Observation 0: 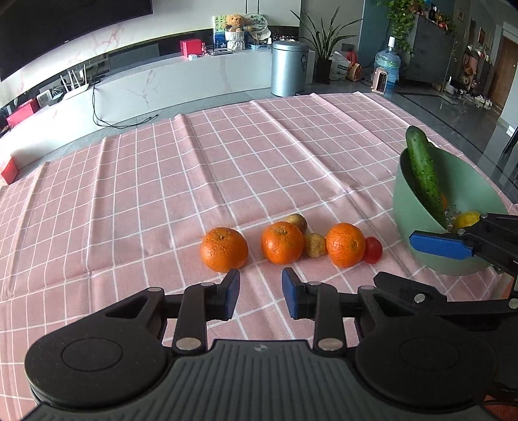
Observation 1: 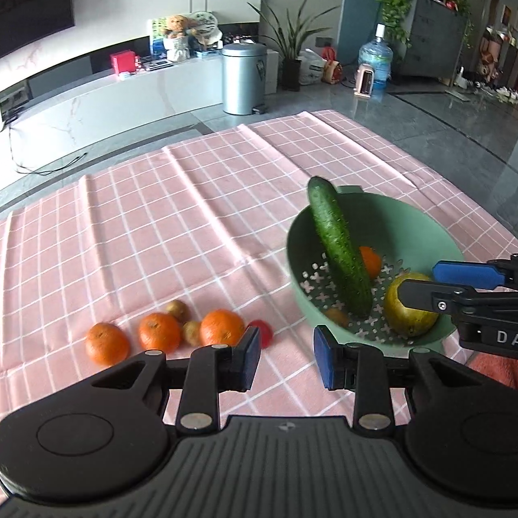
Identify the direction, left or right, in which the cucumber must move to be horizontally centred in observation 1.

left

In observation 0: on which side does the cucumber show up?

right

